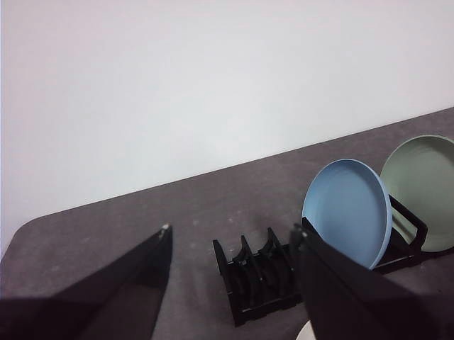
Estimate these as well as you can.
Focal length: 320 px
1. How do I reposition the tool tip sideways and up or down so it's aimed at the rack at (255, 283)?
Adjust 3.9 cm to the right and 29.9 cm down.
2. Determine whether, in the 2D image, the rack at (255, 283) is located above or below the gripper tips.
In the 2D image, the rack at (255, 283) is below the gripper tips.
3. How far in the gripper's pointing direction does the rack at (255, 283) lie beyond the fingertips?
Estimated 32.9 cm.
